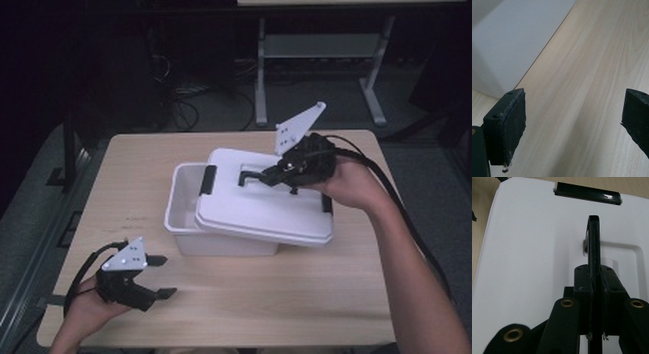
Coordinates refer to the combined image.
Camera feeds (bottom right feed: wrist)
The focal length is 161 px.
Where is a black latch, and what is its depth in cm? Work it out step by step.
Location: (588, 194)
Edges: (554, 188), (620, 199)
Span in the image = √((620 - 554)² + (199 - 188)²) = 67 px
Physical span ≈ 6.5 cm
Distance from the camera = focal length × physical span / span in the image = 161 × 6.5 / 67 = 15.6 cm
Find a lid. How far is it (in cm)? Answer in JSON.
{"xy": [531, 268], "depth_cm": 11.1}
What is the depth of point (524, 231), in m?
0.12
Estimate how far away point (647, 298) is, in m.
0.12
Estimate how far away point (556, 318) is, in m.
0.06
